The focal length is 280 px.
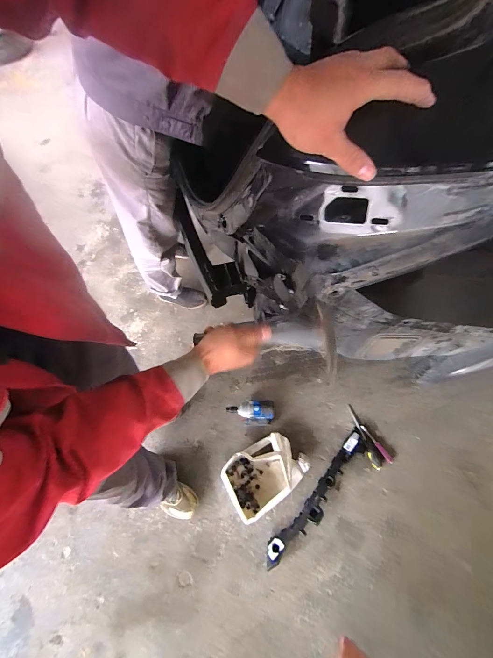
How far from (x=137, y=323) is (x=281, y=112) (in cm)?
124.2

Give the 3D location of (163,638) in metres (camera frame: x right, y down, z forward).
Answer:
(-0.265, 0.984, 0.895)

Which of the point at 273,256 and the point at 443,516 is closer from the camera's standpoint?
the point at 273,256

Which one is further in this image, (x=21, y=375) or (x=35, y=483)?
(x=21, y=375)

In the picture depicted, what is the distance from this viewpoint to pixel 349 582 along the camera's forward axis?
0.952 metres

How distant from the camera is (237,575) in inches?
38.32

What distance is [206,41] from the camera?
0.253 metres

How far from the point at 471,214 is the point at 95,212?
185.6 centimetres

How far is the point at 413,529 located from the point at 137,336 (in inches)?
53.33

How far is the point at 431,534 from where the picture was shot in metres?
0.996

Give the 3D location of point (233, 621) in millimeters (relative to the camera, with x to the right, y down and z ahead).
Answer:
(-44, 958, 921)

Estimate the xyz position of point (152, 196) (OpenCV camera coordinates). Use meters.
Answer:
(-0.274, -0.386, 0.819)

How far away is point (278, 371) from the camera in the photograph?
1264mm

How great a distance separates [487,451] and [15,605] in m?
1.805

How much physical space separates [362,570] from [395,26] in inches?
53.58

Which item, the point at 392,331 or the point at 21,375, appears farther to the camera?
the point at 392,331

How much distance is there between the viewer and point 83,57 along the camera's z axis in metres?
0.565

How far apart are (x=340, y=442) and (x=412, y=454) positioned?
0.280 meters

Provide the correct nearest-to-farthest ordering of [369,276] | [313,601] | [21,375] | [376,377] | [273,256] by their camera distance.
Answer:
[21,375]
[369,276]
[273,256]
[313,601]
[376,377]

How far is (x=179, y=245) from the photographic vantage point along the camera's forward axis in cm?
143.0

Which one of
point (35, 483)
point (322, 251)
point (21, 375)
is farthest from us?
point (322, 251)

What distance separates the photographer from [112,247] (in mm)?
1549

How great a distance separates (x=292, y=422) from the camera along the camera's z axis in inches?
46.26
